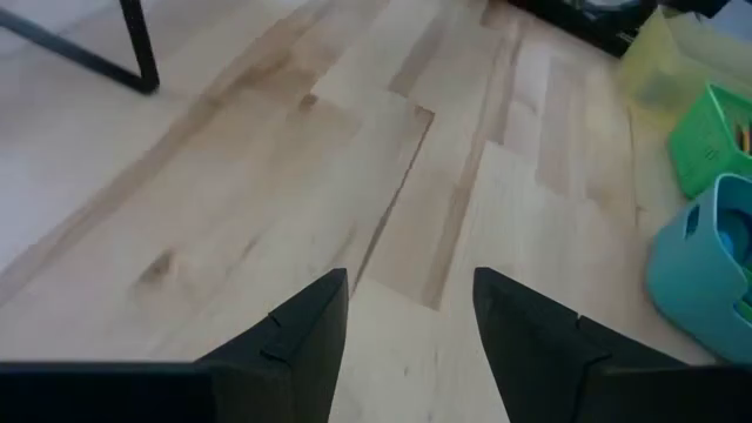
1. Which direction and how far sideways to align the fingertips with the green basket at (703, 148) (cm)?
right: 26.5 cm
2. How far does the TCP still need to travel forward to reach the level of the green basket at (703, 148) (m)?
0.225 m
